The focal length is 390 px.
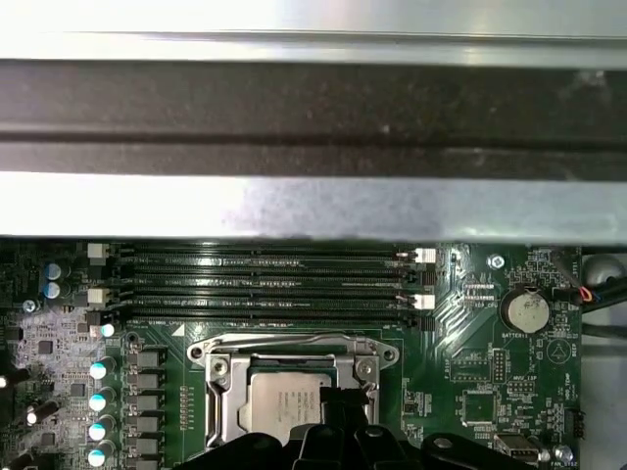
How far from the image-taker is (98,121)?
40 mm

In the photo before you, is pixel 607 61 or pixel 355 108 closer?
pixel 355 108

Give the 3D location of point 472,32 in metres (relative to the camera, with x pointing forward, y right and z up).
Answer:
(0.218, 0.091, 0.118)

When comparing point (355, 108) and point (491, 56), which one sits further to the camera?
point (491, 56)

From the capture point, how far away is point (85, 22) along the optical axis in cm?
21.8

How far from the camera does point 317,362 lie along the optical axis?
0.186 meters

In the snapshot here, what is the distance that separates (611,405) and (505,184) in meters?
0.234

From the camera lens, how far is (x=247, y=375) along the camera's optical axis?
184mm

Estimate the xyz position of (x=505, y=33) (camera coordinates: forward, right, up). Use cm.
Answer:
(21.8, 11.0, 11.8)

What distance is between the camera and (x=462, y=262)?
0.190m

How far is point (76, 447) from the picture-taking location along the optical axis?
0.620 ft

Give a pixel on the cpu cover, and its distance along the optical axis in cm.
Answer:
[223,387], 18.7 cm

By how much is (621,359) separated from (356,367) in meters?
0.146

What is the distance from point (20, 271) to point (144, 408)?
0.092m

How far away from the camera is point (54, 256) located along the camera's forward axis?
7.46 inches

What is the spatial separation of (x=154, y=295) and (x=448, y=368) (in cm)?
14.8

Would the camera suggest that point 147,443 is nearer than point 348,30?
Yes

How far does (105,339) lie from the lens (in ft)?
0.622
